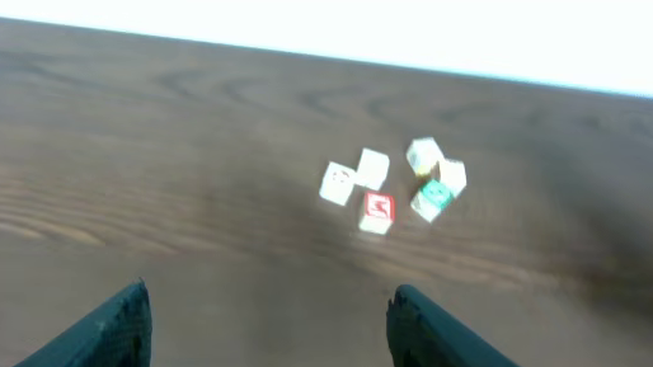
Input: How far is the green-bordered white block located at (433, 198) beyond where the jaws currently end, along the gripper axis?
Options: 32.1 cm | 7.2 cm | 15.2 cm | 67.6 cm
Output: 32.1 cm
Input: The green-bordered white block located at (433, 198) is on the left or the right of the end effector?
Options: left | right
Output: right
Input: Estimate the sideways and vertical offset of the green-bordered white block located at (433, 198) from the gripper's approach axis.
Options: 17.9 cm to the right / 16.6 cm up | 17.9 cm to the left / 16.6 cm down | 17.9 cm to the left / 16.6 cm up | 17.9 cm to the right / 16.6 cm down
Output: 17.9 cm to the right / 16.6 cm down
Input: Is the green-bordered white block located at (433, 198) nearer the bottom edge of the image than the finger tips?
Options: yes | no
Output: no
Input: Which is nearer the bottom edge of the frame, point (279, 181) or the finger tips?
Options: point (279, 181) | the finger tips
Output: the finger tips
